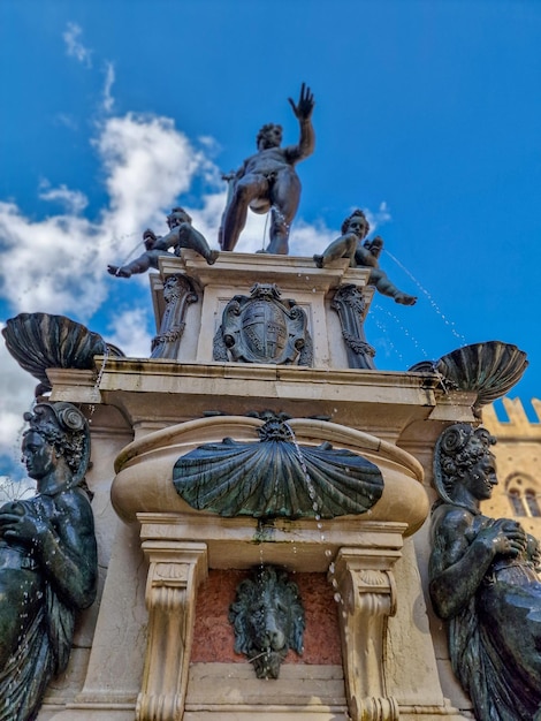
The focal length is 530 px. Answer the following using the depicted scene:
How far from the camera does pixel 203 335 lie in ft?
16.3

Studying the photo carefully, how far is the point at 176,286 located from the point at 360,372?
2.31 metres

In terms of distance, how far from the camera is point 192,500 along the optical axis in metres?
3.16

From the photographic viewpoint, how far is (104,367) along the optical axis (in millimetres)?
3908

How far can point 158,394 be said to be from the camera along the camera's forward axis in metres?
3.88

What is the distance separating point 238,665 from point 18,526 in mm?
1537

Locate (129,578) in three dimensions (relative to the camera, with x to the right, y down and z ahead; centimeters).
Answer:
(-90, 139, 340)

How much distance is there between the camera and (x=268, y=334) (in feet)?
15.1

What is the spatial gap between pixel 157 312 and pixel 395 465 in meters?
3.72

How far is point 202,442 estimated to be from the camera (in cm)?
348

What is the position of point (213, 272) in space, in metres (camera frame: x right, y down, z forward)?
(-0.59, -0.91, 5.50)

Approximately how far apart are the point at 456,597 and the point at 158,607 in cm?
182

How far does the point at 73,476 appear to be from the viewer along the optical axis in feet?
12.3

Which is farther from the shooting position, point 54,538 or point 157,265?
point 157,265

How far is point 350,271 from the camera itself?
573cm

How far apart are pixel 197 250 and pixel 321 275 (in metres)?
1.31

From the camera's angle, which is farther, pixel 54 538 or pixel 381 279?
pixel 381 279

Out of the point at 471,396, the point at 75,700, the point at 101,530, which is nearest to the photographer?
the point at 75,700

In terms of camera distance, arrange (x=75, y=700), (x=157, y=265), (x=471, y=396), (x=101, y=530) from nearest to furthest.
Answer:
(x=75, y=700) → (x=101, y=530) → (x=471, y=396) → (x=157, y=265)

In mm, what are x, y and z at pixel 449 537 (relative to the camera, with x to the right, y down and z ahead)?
(1218, 1202, 3635)

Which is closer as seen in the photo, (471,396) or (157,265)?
(471,396)

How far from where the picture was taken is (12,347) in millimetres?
4148

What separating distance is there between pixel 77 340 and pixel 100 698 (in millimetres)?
2408
